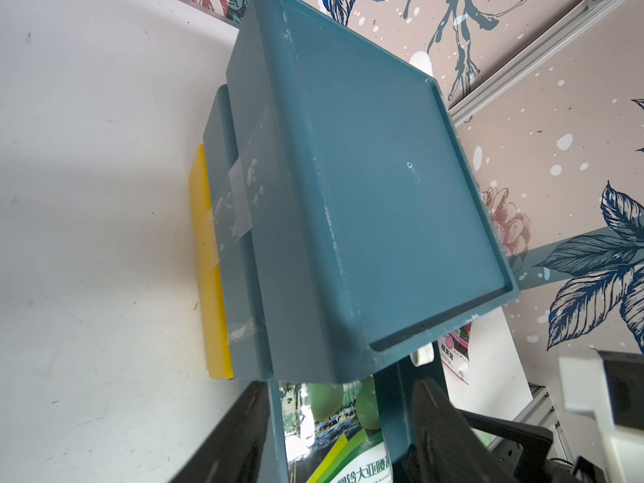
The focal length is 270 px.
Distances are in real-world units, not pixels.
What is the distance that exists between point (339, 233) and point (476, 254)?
0.416ft

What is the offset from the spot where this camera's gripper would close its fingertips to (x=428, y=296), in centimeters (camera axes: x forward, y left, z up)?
(6.0, -5.5, 1.8)

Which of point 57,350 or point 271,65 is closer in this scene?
point 271,65

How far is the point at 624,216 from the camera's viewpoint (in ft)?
1.684

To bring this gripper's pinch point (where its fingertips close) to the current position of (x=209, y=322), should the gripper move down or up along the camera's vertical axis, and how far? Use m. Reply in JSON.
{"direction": "down", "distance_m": 0.023}

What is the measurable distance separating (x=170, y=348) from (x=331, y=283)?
8.62 inches

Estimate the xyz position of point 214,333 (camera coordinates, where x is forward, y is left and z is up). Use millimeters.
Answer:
(255, 96, -78)

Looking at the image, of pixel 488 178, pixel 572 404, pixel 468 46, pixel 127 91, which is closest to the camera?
pixel 572 404

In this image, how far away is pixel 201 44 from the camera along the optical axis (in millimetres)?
411

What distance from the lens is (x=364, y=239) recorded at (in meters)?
0.143

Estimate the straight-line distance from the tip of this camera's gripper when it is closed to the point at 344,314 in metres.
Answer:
0.032

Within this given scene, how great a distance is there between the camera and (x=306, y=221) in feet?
0.428

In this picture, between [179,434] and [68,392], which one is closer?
[68,392]

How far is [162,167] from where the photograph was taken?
321 mm

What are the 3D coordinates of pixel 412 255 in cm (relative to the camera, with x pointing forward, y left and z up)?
(15.9, -5.5, -0.8)

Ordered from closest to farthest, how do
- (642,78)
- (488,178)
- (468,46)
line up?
(642,78)
(468,46)
(488,178)

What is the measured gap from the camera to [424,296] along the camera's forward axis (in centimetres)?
15.4

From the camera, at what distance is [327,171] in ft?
0.466

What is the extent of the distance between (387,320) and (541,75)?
827 mm

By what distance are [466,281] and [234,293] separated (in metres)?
0.165

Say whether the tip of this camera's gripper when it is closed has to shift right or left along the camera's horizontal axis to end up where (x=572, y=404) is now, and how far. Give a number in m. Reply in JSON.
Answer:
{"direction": "right", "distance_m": 0.134}

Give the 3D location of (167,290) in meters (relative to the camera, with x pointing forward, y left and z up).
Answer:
(0.283, 0.152, -0.046)

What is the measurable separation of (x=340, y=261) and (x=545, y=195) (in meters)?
0.746

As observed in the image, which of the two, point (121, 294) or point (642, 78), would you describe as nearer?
point (121, 294)

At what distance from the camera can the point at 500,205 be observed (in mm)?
711

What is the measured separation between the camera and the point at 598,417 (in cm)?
13.2

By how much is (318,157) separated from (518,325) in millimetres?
790
